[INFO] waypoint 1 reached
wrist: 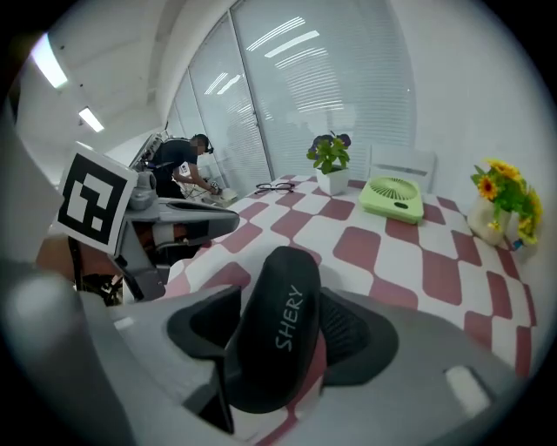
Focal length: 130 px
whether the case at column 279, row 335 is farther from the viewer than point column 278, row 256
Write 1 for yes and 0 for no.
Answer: 0
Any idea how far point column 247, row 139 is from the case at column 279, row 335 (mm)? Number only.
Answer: 1403
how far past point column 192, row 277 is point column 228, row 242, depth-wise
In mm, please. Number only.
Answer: 60
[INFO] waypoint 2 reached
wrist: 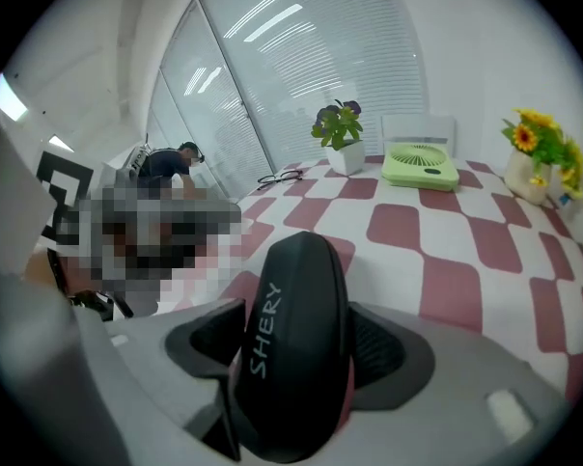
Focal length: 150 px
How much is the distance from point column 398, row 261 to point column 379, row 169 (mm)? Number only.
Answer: 237
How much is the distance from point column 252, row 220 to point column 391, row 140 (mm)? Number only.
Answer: 714
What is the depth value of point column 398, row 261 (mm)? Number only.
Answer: 124
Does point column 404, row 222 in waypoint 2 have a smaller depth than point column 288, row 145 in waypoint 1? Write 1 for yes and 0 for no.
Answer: 1
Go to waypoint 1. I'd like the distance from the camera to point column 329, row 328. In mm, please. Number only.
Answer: 81
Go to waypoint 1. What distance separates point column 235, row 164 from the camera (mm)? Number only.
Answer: 1487
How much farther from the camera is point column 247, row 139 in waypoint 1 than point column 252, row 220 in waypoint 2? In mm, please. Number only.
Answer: 843
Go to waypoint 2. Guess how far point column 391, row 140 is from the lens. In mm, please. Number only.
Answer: 519
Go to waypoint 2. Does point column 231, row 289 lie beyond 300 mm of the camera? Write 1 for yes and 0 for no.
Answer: 0
